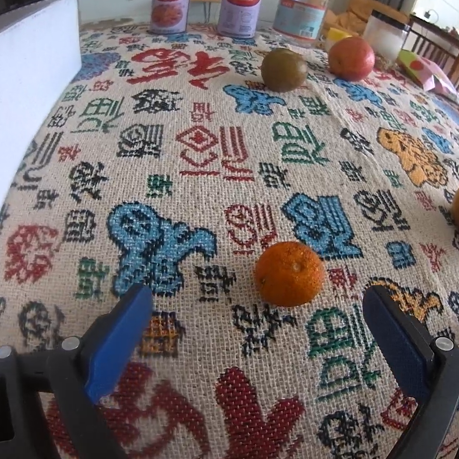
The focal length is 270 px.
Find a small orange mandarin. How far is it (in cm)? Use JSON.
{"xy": [291, 273], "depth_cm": 11.4}
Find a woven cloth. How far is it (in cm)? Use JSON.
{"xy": [164, 169], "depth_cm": 16.7}
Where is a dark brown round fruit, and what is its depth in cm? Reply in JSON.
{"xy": [283, 68], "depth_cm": 23.9}
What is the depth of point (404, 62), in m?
0.457
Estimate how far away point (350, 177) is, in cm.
20.1
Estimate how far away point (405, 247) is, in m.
0.166
